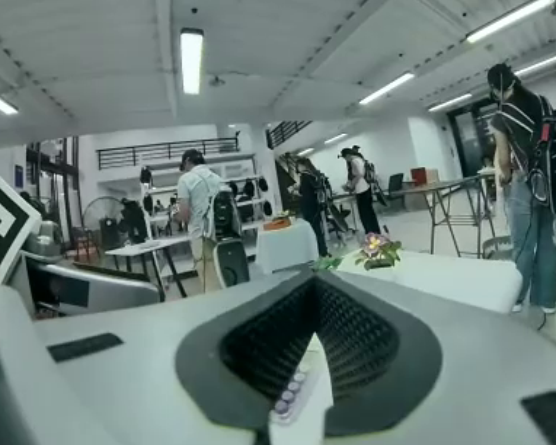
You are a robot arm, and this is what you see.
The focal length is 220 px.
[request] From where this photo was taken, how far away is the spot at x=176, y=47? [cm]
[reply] 190.8 centimetres
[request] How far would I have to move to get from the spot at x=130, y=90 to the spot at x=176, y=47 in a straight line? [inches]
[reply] 51.6 inches
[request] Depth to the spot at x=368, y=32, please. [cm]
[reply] 189.9 centimetres
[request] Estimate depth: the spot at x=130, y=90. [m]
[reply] 2.665 metres
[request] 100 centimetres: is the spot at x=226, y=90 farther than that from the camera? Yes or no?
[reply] Yes
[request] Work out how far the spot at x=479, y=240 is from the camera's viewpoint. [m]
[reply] 1.317 metres
